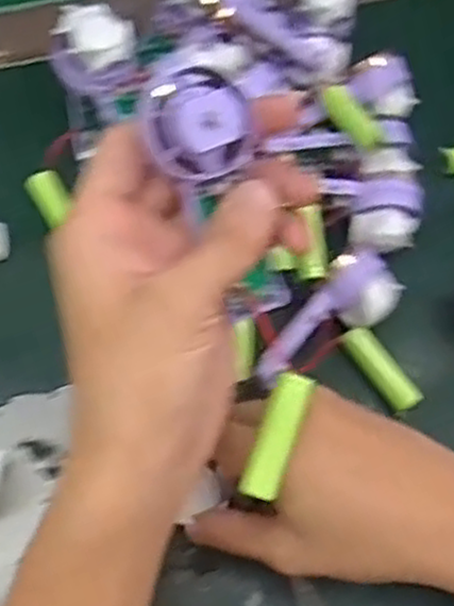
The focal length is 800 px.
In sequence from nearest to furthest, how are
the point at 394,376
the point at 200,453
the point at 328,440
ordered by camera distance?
the point at 200,453, the point at 328,440, the point at 394,376

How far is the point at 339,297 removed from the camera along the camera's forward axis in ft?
1.378

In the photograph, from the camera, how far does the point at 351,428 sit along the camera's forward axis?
1.079 ft

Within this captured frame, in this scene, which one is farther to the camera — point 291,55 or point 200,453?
point 291,55

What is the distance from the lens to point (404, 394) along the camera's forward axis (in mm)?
419

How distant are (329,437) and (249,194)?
0.355 ft

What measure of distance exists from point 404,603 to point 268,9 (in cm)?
32.3

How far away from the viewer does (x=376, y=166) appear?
1.473 feet

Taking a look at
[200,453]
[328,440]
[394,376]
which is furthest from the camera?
[394,376]

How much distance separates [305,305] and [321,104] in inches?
4.88

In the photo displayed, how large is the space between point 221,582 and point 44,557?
0.132 metres

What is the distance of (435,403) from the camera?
44.5 cm

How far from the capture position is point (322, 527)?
33.0 centimetres

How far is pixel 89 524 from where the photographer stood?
0.874 ft

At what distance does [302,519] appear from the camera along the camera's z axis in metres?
0.331

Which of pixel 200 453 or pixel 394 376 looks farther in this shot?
pixel 394 376

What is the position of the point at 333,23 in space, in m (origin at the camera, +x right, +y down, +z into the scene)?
(0.066, -0.172, 0.514)

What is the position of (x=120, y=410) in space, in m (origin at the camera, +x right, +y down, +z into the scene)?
(-0.035, 0.035, 0.259)

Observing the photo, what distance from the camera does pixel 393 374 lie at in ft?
1.384

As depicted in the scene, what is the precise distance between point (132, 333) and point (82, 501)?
6.2cm

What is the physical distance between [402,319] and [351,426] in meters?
0.137

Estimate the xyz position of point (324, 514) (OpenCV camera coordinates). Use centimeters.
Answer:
(4.1, 8.8, 32.9)
